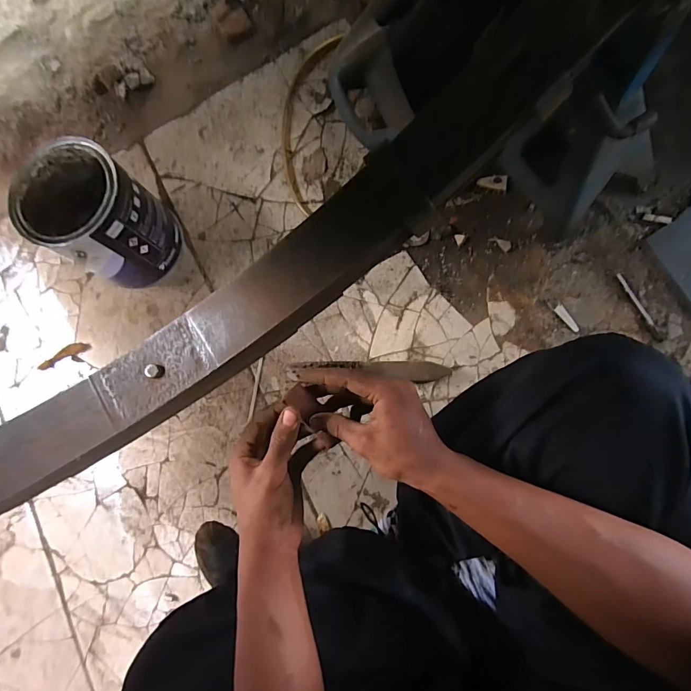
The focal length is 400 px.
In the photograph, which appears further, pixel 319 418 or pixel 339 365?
pixel 339 365

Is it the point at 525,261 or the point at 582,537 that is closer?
the point at 582,537

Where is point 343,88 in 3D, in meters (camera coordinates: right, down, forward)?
(-0.001, -0.367, 0.604)

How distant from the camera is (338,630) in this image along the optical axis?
1.248 ft

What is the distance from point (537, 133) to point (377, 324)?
33.9 cm

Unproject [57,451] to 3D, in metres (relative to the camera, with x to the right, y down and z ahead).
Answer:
(-0.245, 0.092, 0.347)

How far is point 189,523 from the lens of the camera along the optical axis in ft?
1.873

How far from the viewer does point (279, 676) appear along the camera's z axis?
0.305 meters

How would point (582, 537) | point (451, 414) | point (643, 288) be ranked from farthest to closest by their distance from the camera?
point (643, 288)
point (451, 414)
point (582, 537)

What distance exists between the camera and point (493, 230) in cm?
59.9

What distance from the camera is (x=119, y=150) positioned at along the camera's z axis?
0.698 m

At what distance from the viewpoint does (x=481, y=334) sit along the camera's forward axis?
56.8cm

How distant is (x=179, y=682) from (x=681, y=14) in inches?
29.91

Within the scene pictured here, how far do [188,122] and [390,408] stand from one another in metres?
0.617

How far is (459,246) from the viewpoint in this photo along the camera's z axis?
23.75 inches

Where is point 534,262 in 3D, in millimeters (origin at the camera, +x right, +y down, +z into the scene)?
(277, -118, 578)

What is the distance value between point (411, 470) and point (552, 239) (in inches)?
16.57

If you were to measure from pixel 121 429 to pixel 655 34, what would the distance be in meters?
0.591

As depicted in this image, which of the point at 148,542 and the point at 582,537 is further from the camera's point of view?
the point at 148,542

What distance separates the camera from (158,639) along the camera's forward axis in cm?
38.3

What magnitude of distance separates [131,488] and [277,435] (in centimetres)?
37.2

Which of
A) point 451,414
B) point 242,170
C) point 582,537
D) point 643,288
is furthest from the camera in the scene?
point 242,170

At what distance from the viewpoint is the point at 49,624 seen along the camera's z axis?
0.562 metres
